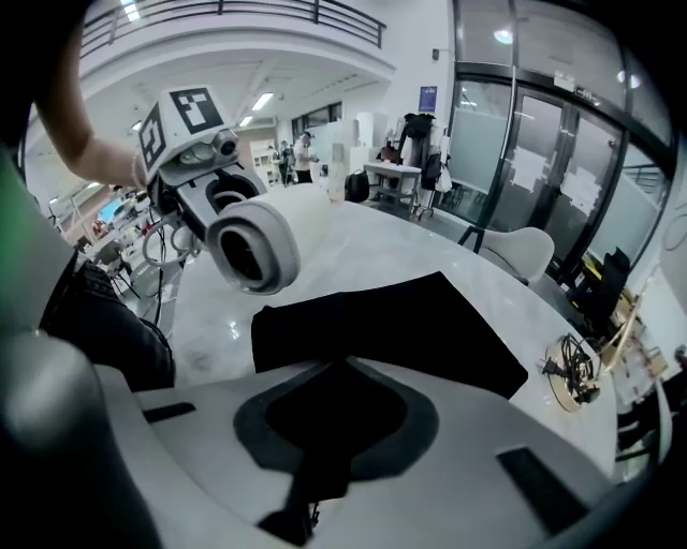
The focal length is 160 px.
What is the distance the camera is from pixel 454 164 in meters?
2.03

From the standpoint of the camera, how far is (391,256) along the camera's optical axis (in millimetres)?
357

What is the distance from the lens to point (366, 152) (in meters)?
2.43

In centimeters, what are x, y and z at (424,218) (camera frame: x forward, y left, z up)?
(240.1, -133.8, 100.0)

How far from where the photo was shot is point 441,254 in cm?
36.9

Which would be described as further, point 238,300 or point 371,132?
point 371,132

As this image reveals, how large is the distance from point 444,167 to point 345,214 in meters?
2.27

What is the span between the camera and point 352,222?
491mm

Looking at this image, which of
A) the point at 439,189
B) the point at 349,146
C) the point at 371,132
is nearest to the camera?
the point at 439,189

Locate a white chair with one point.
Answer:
(516, 252)

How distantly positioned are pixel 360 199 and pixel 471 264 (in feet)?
6.53

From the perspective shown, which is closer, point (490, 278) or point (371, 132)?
point (490, 278)

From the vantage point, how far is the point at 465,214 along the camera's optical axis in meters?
2.31

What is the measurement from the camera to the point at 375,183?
91.99 inches

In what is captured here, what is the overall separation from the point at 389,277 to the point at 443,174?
95.54 inches

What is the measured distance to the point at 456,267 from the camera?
1.091 feet

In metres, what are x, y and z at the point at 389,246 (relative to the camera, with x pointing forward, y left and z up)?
(0.389, -0.115, 0.082)

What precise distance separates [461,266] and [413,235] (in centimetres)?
15.8
